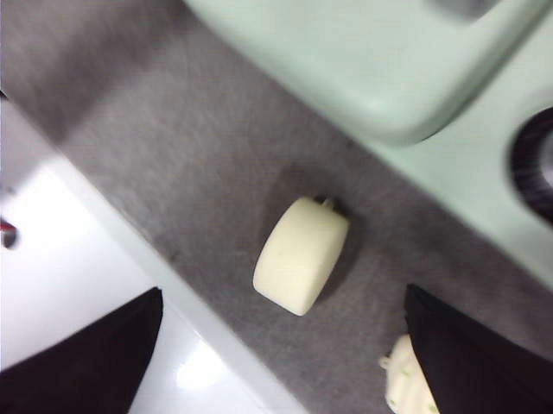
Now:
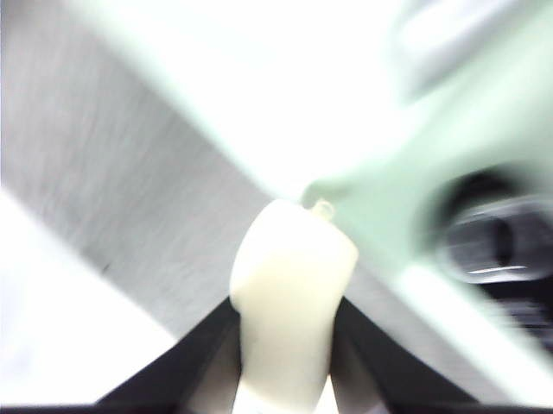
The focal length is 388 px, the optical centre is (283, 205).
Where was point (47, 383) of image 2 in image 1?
hidden
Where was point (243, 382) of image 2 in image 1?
moved
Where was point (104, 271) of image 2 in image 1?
[172, 259]
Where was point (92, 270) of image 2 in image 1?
[163, 258]
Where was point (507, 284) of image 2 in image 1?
out of view
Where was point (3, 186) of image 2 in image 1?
[98, 183]
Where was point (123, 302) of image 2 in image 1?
[187, 290]
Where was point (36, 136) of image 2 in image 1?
[132, 139]
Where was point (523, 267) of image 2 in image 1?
out of view
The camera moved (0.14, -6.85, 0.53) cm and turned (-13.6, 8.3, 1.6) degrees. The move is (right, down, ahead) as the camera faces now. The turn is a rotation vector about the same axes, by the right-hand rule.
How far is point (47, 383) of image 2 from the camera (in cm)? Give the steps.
Same point in image 1: hidden, so can't triangulate
Estimated depth ≈ 29.0 cm
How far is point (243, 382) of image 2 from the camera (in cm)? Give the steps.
Same point in image 1: it moved, so can't triangulate
Estimated depth ≈ 10.8 cm
